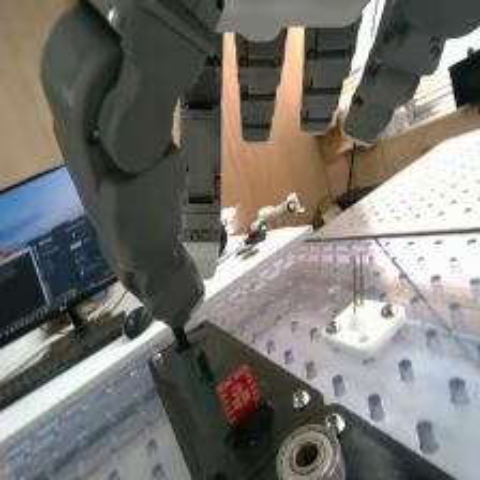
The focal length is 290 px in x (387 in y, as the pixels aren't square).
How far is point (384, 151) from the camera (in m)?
2.718
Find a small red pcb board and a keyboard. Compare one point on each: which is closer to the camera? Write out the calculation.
Small red pcb board: pixel (238, 393), depth ≈ 15.2 cm
Keyboard: pixel (69, 350), depth ≈ 77.2 cm
Depths: 15.2 < 77.2
Closer: small red pcb board
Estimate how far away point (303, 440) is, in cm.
11.1
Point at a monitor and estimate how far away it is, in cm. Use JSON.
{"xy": [52, 260], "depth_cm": 88.1}
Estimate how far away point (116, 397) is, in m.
0.283
